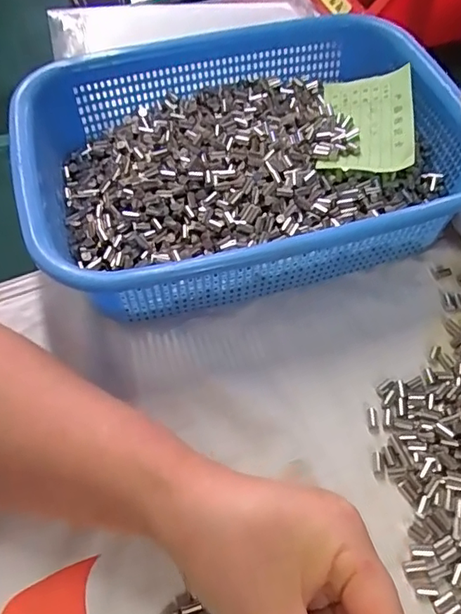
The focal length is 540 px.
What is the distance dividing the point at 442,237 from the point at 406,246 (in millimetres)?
38

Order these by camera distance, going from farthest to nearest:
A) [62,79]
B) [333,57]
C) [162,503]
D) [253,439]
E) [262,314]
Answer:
[333,57] → [62,79] → [262,314] → [253,439] → [162,503]

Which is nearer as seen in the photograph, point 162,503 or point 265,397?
point 162,503

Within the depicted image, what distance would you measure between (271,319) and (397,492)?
12.7cm

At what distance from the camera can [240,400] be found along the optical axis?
1.013 ft

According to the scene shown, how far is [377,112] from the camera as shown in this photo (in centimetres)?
38.3

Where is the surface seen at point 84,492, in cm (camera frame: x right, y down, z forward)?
(-6.3, 8.0, 23.3)

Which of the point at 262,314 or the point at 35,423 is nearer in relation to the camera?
the point at 35,423

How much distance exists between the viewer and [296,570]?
199 millimetres

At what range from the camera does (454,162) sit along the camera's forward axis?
0.36 m

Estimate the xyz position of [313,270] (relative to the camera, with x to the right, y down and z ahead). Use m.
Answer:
(0.052, -0.022, 0.332)

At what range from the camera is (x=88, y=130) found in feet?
1.35

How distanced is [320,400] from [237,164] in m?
0.17

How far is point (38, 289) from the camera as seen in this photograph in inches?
14.03

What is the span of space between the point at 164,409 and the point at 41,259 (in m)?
0.11

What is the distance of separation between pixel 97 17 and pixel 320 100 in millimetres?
223

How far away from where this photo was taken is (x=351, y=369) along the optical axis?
0.32 m

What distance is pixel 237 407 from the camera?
306 mm

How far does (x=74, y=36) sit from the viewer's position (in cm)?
47.1

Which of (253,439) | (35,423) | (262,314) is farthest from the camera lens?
(262,314)

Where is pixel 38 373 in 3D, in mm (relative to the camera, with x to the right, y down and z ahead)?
(-93, 32, 262)

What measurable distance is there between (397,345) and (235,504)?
16.4 cm

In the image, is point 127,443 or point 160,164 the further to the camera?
point 160,164
